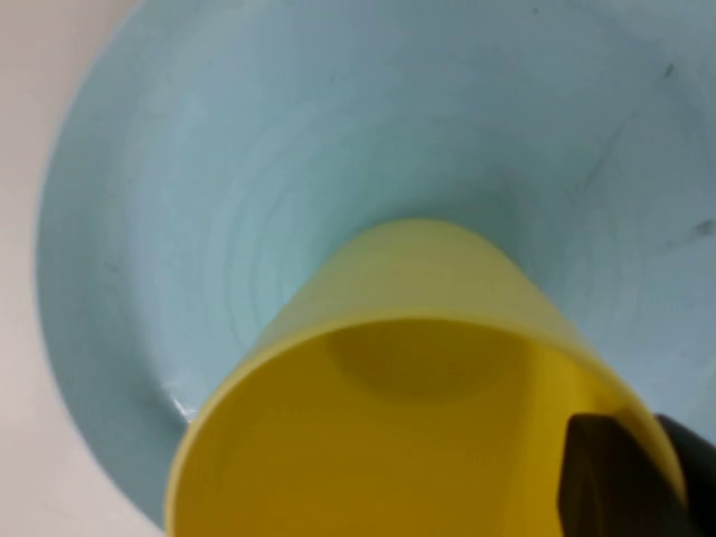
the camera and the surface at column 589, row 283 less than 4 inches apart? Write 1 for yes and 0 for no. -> 0
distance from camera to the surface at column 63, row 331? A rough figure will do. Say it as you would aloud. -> seven inches
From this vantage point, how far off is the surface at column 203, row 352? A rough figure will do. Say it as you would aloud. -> eight inches
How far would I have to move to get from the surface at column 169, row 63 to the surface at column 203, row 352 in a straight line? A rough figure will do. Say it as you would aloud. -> three inches
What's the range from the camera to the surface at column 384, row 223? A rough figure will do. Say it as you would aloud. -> seven inches
